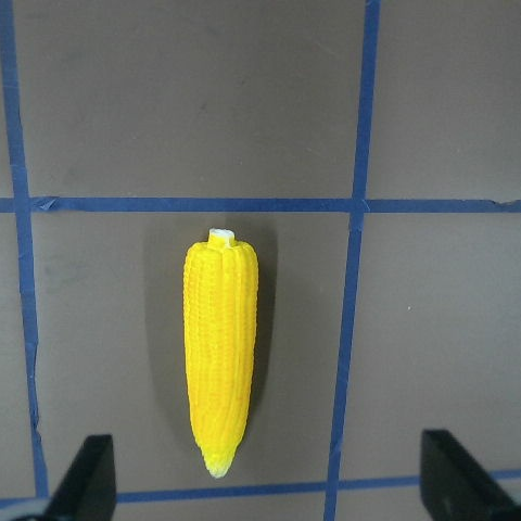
**am i left of the corn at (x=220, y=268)
True or false?**
False.

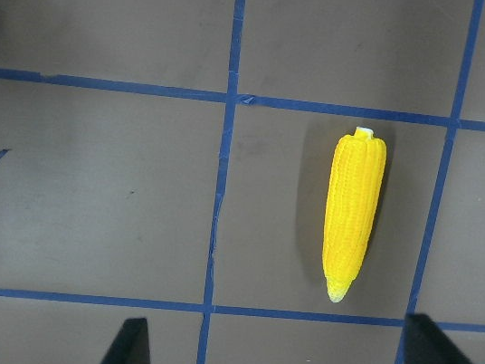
**am i left of the corn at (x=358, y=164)
True or false?**
True.

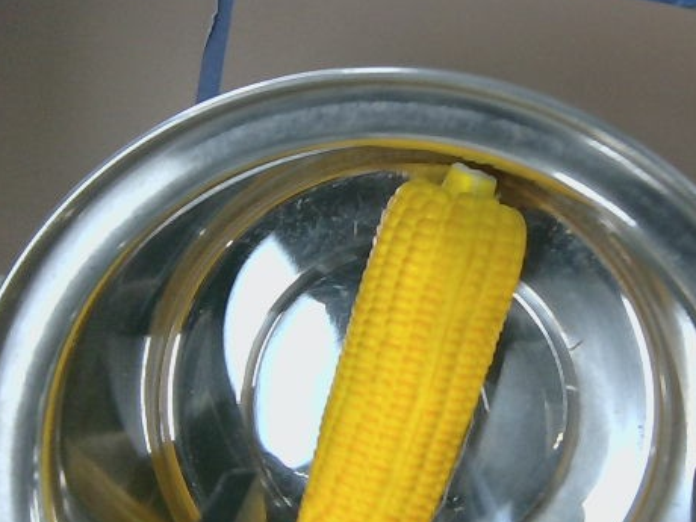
**am i left of the pot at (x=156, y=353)
True or false?**
False.

